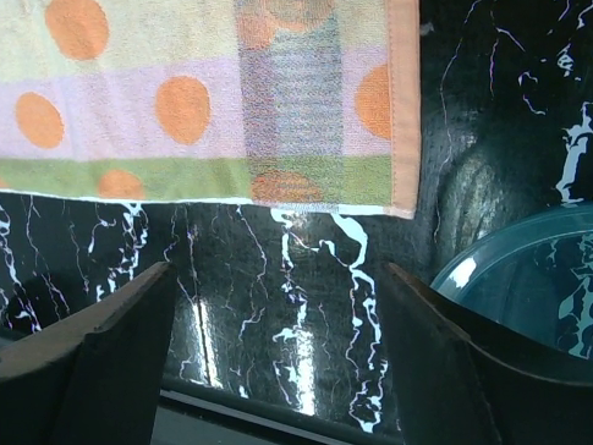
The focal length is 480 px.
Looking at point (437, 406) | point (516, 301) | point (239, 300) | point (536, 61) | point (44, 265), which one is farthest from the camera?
point (44, 265)

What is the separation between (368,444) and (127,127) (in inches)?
11.78

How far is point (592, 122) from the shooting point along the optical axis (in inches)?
9.09

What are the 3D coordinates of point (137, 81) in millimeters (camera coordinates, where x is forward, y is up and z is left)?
(305, 92, 104)

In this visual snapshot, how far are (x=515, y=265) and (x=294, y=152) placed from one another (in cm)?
14.3

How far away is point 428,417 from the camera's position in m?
0.100

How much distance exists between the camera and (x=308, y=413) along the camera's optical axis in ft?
1.270

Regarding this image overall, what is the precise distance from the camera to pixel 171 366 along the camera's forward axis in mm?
423

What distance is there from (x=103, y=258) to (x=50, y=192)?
0.068 meters

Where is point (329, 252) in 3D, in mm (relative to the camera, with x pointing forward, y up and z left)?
(315, -19, -21)

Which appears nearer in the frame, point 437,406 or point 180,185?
point 437,406

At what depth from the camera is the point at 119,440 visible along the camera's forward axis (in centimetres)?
9.7

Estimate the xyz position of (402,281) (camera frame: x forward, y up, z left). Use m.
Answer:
(0.124, -0.015, -0.027)

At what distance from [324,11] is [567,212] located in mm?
152

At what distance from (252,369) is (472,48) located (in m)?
0.284

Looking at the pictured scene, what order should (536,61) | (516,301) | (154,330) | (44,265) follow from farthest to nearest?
(44,265), (516,301), (536,61), (154,330)

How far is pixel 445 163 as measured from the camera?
263 mm

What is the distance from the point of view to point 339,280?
12.65 inches

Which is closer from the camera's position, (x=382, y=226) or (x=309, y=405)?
(x=382, y=226)

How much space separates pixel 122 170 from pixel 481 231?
24.5 cm

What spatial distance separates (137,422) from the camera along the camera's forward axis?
10.9cm

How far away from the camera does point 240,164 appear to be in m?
0.307

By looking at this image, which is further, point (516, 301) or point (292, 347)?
point (292, 347)
